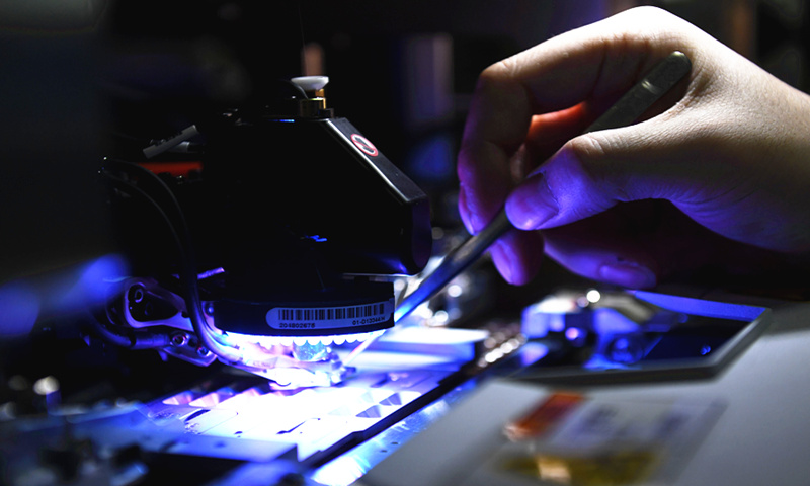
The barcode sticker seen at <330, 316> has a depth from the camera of 34.7 centimeters.
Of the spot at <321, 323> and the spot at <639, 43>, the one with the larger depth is the spot at <639, 43>.
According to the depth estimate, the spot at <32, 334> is 35.2 centimeters from the camera.
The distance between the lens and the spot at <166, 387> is 39.2 centimeters.
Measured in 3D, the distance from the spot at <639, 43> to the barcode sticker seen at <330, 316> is 19.1 centimeters.
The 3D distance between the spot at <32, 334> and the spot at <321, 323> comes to 9.8 centimeters.
